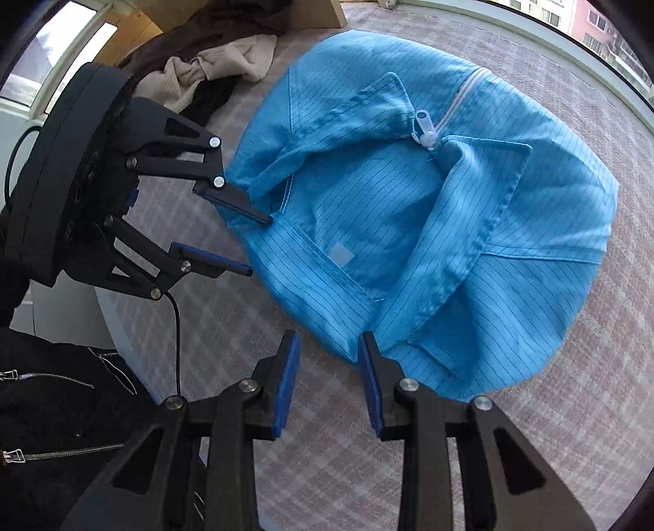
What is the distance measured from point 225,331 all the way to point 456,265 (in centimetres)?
19.7

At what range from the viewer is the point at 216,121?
261 millimetres

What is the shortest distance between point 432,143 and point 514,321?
0.13 meters

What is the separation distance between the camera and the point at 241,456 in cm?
4.4

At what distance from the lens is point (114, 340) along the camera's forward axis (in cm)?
31.2

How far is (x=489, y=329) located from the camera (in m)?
0.12

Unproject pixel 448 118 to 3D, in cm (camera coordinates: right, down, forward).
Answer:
(8.5, -10.9, 13.8)

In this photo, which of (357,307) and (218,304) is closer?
(357,307)

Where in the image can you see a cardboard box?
[310, 12]

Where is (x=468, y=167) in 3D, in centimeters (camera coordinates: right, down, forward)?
(8.7, -6.6, 12.8)

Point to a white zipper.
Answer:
[449, 110]

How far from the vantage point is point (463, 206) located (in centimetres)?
12.8

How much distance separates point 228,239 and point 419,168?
174mm

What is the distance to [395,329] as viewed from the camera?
14.2 cm

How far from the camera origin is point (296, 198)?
0.18 meters

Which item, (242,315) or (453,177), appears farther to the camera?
(242,315)

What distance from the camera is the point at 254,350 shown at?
20.2 cm

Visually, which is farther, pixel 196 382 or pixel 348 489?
pixel 196 382

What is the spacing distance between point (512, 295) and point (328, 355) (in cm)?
13.4
